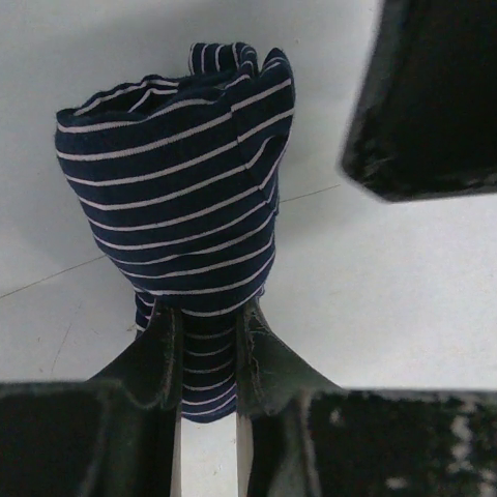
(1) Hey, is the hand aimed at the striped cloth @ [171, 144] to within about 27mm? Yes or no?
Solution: No
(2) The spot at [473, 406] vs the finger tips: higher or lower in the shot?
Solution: Lower.
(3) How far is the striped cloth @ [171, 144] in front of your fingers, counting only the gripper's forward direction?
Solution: About 0.006m.
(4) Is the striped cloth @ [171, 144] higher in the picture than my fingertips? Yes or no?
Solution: Yes.
